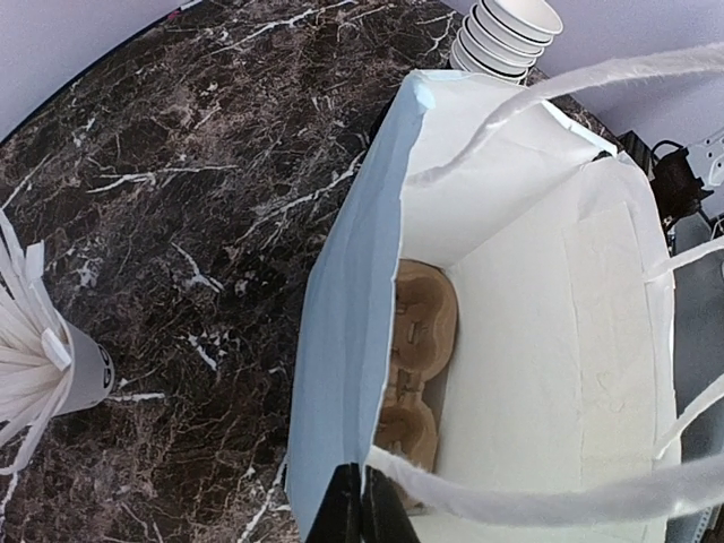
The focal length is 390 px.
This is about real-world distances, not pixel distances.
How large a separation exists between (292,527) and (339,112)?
447mm

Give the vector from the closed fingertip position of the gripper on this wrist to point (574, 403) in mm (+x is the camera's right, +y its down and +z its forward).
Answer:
(110, 12, 75)

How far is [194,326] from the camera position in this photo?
33.1 centimetres

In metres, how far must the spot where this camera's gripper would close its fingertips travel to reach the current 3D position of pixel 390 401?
0.21

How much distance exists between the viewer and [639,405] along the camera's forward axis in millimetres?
129

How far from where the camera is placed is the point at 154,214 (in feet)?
1.16

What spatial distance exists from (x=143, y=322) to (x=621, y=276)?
0.36 meters

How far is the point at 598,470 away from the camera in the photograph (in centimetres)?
14.1

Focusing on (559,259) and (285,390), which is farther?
(285,390)

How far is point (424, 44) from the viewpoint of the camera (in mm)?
521

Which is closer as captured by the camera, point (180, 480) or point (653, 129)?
point (180, 480)

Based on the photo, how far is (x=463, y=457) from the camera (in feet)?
0.81

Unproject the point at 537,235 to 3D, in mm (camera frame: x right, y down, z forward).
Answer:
(107, -22, 206)

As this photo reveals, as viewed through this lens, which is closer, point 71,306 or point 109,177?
point 71,306

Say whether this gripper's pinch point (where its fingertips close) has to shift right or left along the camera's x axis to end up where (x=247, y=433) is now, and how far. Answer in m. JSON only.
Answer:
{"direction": "left", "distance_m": 0.095}

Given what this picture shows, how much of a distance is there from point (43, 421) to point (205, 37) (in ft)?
1.62

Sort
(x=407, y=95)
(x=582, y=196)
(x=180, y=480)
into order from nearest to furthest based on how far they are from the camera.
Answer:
(x=407, y=95)
(x=582, y=196)
(x=180, y=480)

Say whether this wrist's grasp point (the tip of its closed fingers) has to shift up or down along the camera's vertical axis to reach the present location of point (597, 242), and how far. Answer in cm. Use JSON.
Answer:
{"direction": "up", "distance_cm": 6.9}

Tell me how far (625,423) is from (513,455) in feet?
0.28

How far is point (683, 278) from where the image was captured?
502mm

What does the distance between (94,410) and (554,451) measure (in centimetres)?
36.3

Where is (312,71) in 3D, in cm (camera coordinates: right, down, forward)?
(-5.1, -26.0, 45.4)

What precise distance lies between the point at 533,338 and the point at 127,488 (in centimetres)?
34.9

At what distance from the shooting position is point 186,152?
38.2 centimetres

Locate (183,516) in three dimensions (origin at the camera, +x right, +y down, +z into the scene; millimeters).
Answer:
(-150, 216, 275)

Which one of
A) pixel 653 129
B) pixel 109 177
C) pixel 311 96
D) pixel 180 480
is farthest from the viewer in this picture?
pixel 653 129

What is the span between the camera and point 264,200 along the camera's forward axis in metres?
0.38
